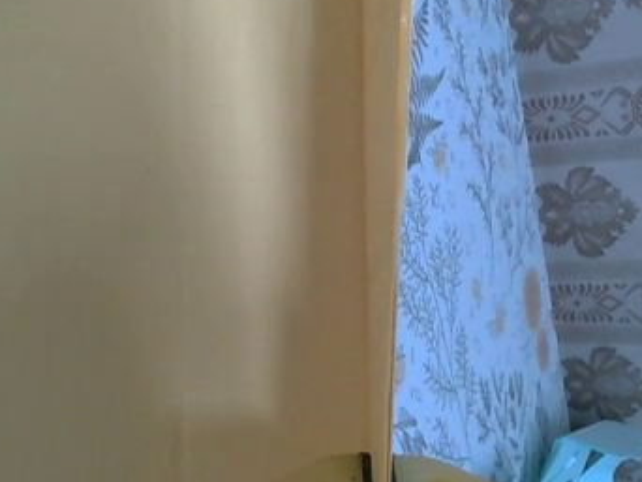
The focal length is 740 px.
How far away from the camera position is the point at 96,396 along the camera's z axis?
11.3cm

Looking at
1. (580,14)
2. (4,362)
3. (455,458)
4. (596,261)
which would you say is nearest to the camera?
(4,362)

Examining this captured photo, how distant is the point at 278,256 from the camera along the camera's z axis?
0.384ft

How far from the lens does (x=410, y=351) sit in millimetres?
316

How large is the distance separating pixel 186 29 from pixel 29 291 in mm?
46

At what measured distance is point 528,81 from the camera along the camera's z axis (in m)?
0.50

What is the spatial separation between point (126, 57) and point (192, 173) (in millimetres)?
20

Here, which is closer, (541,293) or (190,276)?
(190,276)

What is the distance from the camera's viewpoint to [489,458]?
0.39 meters

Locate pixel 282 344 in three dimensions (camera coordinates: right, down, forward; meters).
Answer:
(-0.006, 0.016, 0.118)

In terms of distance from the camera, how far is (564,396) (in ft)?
1.73

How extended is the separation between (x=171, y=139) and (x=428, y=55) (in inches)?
9.87

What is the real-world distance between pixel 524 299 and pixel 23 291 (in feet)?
1.27

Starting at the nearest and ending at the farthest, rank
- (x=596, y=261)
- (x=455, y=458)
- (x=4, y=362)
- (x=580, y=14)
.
(x=4, y=362), (x=455, y=458), (x=580, y=14), (x=596, y=261)

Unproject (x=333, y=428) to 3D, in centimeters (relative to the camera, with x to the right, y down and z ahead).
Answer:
(0.2, 3.0, 11.8)

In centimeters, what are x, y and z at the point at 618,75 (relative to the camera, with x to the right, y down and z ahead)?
(19.5, -10.8, 46.5)

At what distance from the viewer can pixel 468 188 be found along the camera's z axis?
14.94 inches

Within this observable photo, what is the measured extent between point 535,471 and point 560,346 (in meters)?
0.13

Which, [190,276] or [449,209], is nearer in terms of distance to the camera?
[190,276]

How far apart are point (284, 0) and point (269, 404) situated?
64 millimetres

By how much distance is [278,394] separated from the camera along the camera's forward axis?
0.12 meters

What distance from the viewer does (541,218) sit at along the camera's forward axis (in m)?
0.53
